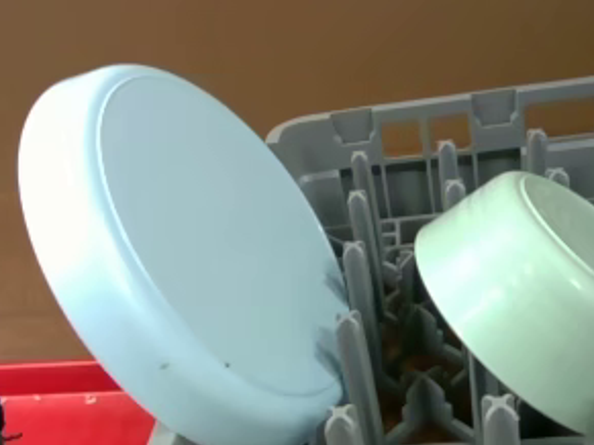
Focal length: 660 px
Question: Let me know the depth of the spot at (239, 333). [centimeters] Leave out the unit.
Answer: 24.1

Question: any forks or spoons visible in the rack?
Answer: No, none visible.

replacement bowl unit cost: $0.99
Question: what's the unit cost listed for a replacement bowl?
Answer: $0.99 each

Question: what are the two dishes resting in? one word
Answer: Rack

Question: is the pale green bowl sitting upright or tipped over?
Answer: It's tipped over, with its underside showing.

